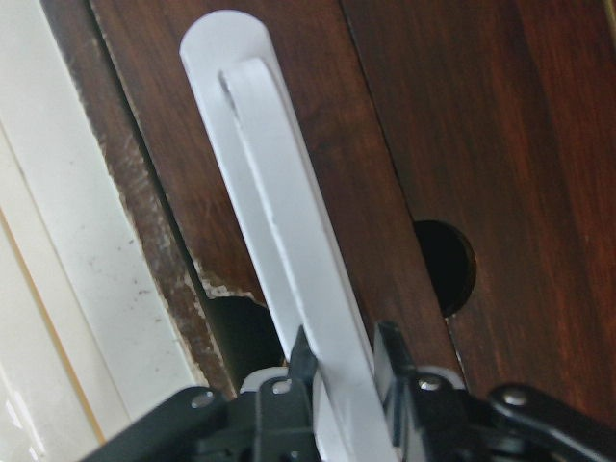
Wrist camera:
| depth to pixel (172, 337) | 0.16 m. |
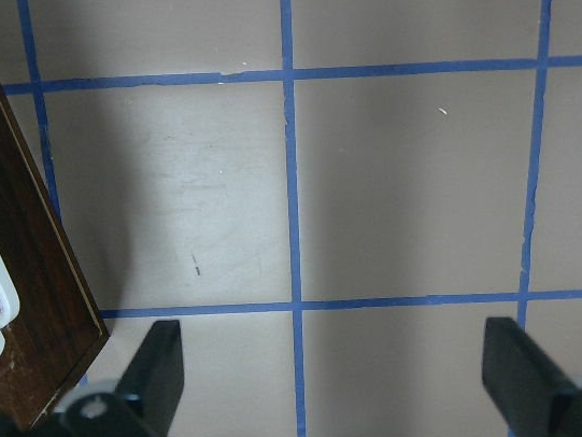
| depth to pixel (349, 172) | 0.50 m. |
